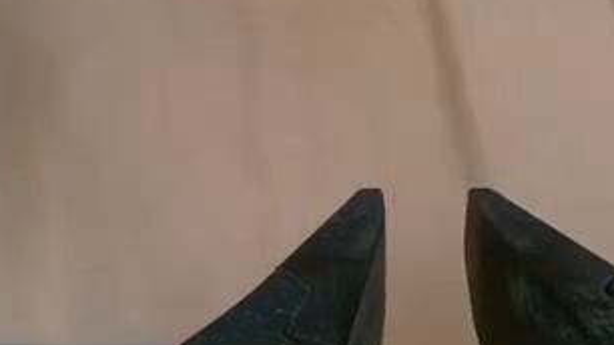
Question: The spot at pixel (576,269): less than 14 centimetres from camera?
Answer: Yes.

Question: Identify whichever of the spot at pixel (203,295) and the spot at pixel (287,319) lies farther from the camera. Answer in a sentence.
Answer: The spot at pixel (203,295) is further.

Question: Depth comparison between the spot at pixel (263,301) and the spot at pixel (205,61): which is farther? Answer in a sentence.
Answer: The spot at pixel (205,61) is more distant.

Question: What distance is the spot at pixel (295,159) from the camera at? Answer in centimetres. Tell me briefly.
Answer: Estimated at 15.5 centimetres.

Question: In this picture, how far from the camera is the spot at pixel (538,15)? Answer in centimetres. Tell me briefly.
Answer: Roughly 15.4 centimetres.

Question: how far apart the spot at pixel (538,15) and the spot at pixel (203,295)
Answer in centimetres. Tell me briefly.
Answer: Somewhere around 10.4 centimetres.

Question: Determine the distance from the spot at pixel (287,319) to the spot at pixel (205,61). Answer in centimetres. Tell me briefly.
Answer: Looks like 10.9 centimetres.

